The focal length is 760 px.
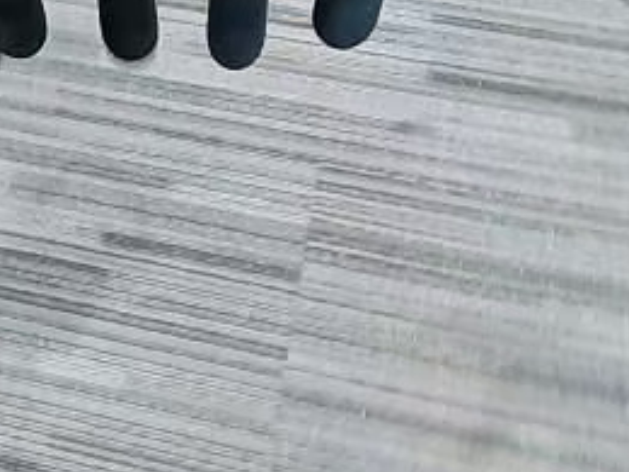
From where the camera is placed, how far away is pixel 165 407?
1.961 feet

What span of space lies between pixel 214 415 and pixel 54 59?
36.8 cm

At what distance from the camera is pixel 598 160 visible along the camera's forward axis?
28.45 inches

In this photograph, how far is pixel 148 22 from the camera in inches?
6.92

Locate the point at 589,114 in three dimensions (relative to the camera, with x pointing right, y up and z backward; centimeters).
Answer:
(23.9, 10.9, -73.9)

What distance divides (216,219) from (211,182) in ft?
0.116

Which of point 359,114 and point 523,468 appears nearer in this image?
point 523,468

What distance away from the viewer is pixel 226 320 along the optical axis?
0.629 metres

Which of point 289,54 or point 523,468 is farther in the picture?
point 289,54

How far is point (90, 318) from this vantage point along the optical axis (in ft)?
2.016

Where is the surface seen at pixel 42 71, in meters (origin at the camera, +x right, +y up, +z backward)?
(-0.258, 0.158, -0.694)

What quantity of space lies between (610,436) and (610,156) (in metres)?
0.242

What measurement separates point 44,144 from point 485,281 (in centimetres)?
40.2

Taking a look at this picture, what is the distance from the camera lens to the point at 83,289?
622 mm

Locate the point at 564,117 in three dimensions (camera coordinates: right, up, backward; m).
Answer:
(0.218, 0.106, -0.735)

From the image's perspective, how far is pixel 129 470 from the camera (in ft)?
1.893

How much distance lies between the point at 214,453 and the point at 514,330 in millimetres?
261

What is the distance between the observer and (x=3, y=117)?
2.202 ft

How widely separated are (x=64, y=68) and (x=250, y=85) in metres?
0.179

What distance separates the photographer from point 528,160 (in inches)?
28.14
